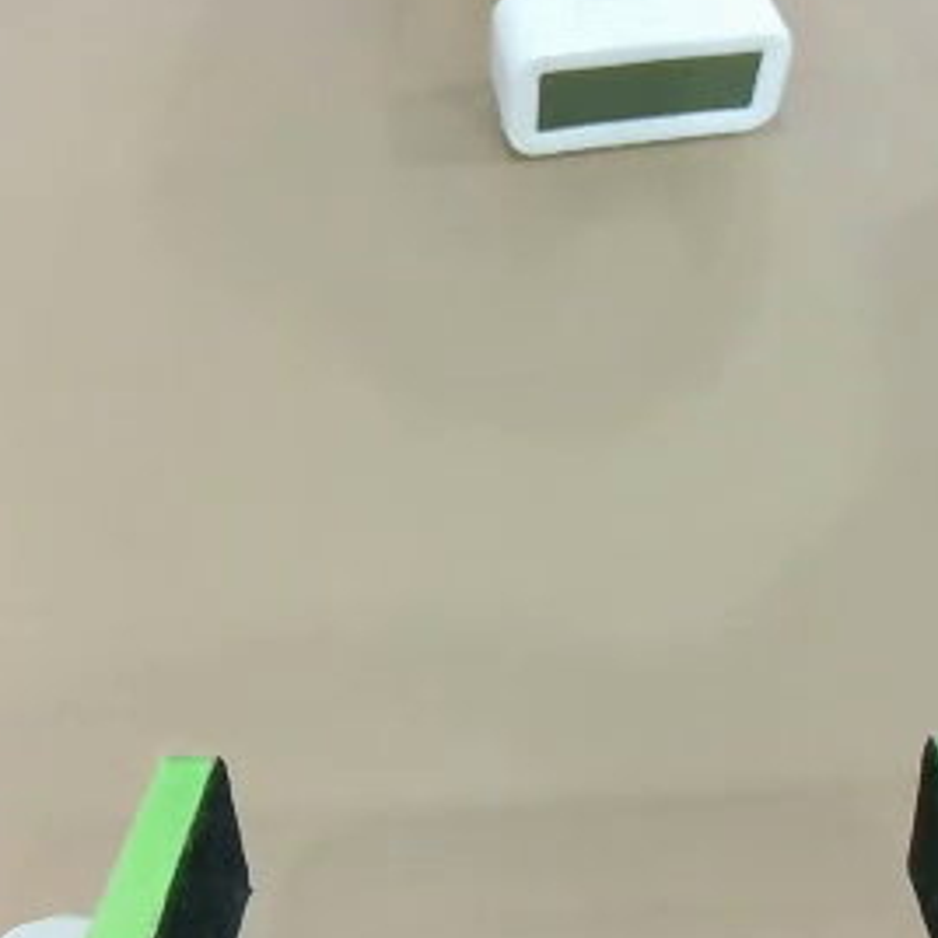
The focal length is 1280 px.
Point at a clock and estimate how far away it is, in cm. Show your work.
Pixel: (652, 57)
Opposite edges: (495, 74), (788, 45)
Size in the image = sqrt((788 - 495)^2 + (74 - 45)^2) = 294 px
Physical size: about 13.9 cm
Distance = focal length * physical size / size in the image = 1280 * 13.9 / 294 = 60.5 cm
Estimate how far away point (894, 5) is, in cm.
68.3
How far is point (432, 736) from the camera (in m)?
0.477
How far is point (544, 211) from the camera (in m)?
0.598
